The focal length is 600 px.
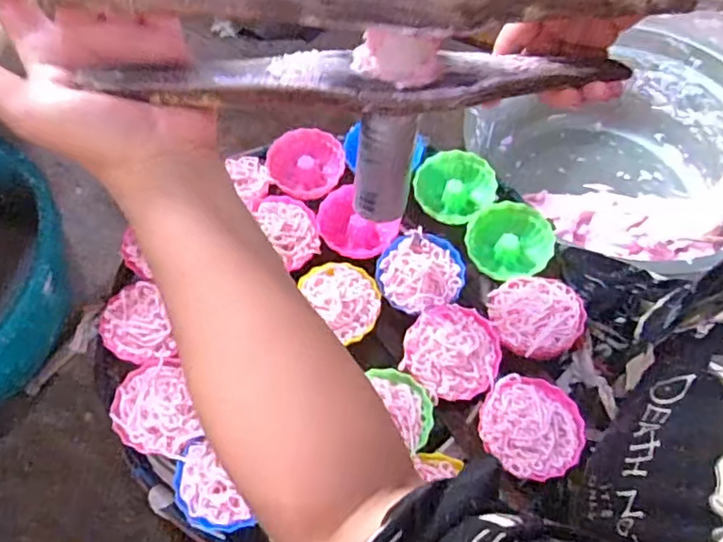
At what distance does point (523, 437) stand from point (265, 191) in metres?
0.261

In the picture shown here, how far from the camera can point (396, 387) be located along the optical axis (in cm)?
39.2

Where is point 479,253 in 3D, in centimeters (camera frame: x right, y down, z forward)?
(9.0, -1.3, 45.5)

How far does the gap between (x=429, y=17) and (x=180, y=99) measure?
123mm

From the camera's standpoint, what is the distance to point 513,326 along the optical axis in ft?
1.300

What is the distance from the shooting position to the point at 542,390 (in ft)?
1.241

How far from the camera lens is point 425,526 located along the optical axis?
211mm

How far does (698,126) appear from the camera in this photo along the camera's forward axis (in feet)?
2.934

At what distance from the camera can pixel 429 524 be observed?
21.2 centimetres

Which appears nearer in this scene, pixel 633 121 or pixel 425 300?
pixel 425 300

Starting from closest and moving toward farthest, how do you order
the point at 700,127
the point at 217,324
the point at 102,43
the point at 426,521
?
the point at 426,521 → the point at 217,324 → the point at 102,43 → the point at 700,127

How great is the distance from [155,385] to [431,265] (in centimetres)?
20.2

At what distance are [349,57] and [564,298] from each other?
0.211 meters

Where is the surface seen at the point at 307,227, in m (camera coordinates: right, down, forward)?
(-0.041, -0.033, 0.454)

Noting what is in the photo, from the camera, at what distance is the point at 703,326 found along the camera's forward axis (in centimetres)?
32.0

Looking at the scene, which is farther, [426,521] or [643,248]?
[643,248]

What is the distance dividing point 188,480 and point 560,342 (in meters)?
0.245

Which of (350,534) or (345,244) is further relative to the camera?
(345,244)

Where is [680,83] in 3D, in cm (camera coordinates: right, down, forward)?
(47.1, -27.7, 88.1)

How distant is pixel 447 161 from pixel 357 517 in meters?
0.318

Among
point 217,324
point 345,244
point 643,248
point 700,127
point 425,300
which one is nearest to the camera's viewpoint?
point 217,324

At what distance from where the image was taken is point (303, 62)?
31.6cm

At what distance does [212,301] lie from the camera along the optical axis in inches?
10.47
